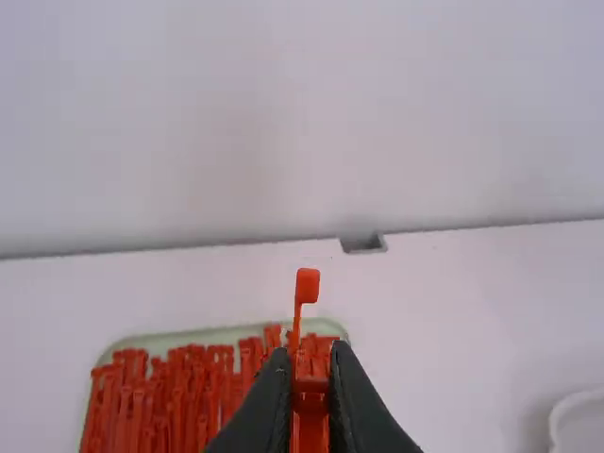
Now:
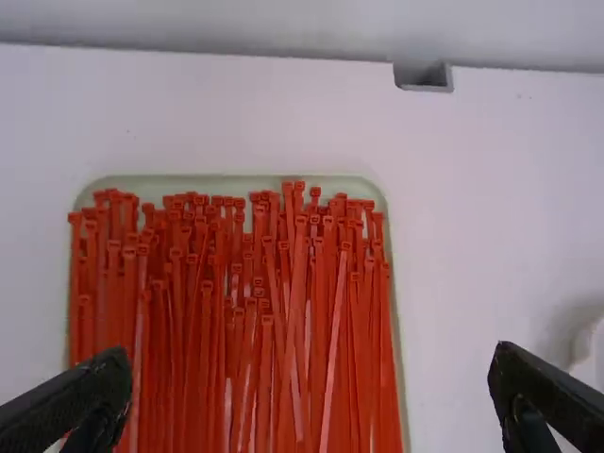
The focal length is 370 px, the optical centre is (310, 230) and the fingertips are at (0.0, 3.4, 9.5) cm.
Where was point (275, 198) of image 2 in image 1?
[258, 342]
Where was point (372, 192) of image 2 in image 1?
[336, 329]
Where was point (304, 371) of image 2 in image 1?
out of view
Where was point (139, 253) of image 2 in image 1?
[146, 396]
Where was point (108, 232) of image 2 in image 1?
[121, 382]
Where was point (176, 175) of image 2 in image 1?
[178, 331]
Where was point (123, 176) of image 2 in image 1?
[137, 335]
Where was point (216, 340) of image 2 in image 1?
out of view
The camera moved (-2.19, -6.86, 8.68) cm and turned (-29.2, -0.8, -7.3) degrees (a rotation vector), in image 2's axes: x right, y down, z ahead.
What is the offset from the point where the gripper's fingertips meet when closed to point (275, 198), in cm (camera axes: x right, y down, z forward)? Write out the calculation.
Match in image 1: (258, 342)
Lens distortion: small
Corrected for the turn = (258, 342) rotated by (29.2, 0.8, 7.3) degrees = (263, 142)
Shift in y = 142 - 198 = -56 px
Pixels from centre = 142 - 230 = -88 px
Depth = (focal length * move down - pixels from centre * move ahead) / shift = (370 * (-6.86) - (-88) * 8.68) / (-56) = (-2538.2 - (-763.84)) / (-56) = -1774.36 / (-56) = 31.7 cm
Right of the camera = (x - centre x) * depth / focal length = (275 - 310) * 31.7 / 370 = -3.0 cm
Down from the camera = (y - centre y) * depth / focal length = (198 - 230) * 31.7 / 370 = -2.7 cm
From the fingertips = (right, down, depth) - fingertips = (-3.0, -2.7, 31.7) - (0.0, 3.4, 9.5) = (-3.0, -6.1, 22.2) cm
Would the fingertips close on that exact spot? no
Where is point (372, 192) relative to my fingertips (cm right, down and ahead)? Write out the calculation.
Match in image 1: (336, 329)
Lens distortion: small
Corrected for the turn = (336, 329) rotated by (29.2, 0.8, 7.3) degrees = (341, 140)
Shift in y = 140 - 192 = -52 px
Pixels from centre = 140 - 230 = -90 px
Depth = (focal length * move down - pixels from centre * move ahead) / shift = (370 * (-6.86) - (-90) * 8.68) / (-52) = (-2538.2 - (-781.2)) / (-52) = -1757 / (-52) = 33.8 cm
Right of the camera = (x - centre x) * depth / focal length = (372 - 310) * 33.8 / 370 = 5.7 cm
Down from the camera = (y - centre y) * depth / focal length = (192 - 230) * 33.8 / 370 = -3.5 cm
From the fingertips = (right, down, depth) - fingertips = (5.7, -3.5, 33.8) - (0.0, 3.4, 9.5) = (5.7, -6.9, 24.3) cm
Would the fingertips close on that exact spot? no
